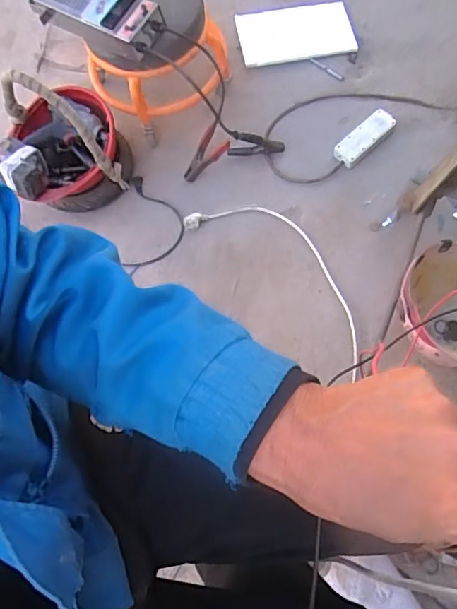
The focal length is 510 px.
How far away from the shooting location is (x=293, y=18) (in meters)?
1.423

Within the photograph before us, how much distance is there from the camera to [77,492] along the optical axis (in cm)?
35.0

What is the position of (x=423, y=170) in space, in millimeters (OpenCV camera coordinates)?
(489, -334, 1218)

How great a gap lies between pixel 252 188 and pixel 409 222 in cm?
39.2

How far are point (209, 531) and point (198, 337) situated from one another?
25.4 centimetres

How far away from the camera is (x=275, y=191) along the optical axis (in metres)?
1.258

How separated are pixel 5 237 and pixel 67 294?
0.188ft

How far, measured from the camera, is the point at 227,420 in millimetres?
268

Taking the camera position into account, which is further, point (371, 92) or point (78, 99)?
point (371, 92)

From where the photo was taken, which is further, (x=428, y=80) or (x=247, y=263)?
(x=428, y=80)

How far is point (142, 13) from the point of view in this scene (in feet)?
3.585

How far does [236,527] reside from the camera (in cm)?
46.3

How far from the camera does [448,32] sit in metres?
1.396

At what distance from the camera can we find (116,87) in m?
1.400

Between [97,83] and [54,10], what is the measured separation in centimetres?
22.2

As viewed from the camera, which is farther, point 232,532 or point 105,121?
point 105,121

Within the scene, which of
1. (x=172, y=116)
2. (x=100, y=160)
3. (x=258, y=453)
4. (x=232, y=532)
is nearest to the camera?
(x=258, y=453)

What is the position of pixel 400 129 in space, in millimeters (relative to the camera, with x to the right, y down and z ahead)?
(451, -457, 1286)

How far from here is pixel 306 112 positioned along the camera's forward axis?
52.42 inches

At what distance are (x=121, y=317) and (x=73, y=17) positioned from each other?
1051 mm

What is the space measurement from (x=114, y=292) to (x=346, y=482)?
0.172 meters

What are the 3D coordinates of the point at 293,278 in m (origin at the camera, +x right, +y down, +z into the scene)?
(0.157, -0.060, 1.184)

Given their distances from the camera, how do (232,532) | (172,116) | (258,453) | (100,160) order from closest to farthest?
(258,453) < (232,532) < (100,160) < (172,116)
